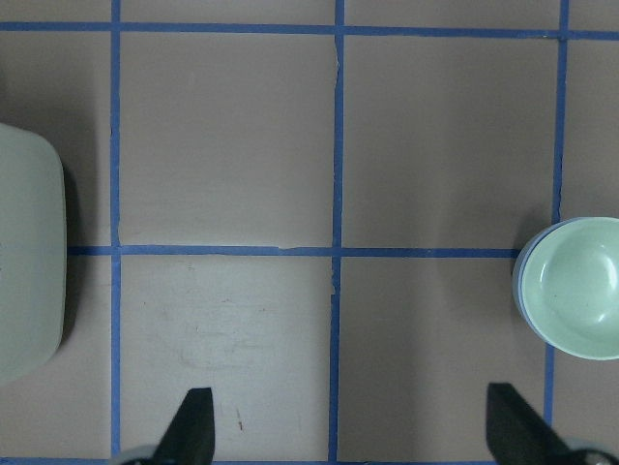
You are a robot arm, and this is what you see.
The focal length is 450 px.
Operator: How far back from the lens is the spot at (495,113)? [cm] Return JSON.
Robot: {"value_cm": 48.9}
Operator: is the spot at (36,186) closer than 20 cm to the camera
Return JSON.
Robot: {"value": false}
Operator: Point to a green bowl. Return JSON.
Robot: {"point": [579, 301]}
